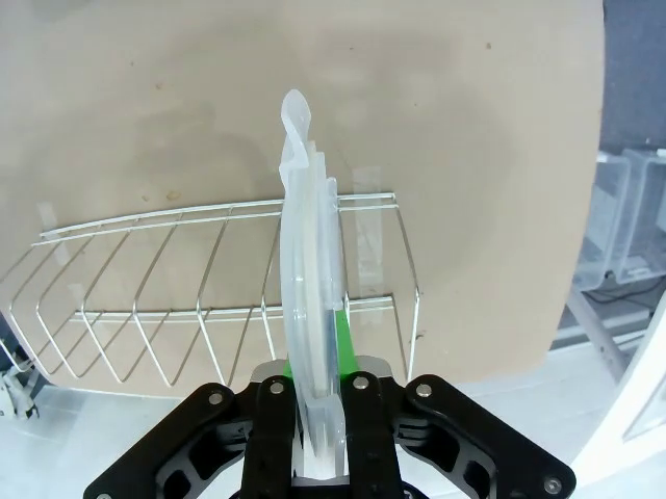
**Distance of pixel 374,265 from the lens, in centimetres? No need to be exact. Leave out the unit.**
28

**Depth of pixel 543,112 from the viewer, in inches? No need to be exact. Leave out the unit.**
9

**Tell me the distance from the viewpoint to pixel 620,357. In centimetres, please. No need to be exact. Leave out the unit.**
54

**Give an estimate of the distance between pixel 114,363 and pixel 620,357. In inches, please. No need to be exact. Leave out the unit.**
31

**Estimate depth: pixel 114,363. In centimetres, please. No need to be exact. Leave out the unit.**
34

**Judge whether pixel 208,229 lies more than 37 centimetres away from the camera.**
No

